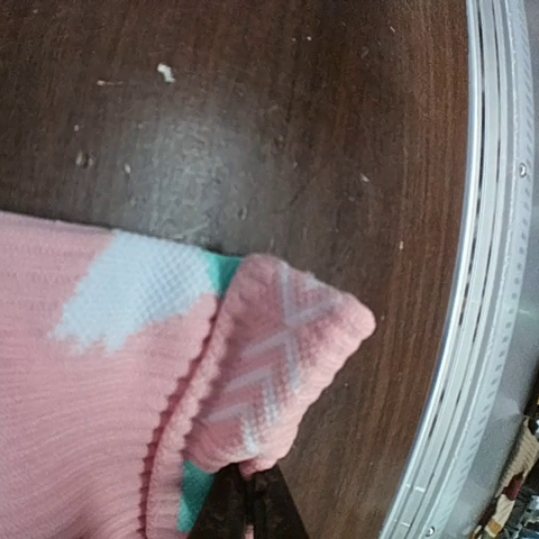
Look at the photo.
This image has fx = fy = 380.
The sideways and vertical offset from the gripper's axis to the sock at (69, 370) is 3cm left and 4cm up.
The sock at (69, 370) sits 7cm from the camera.
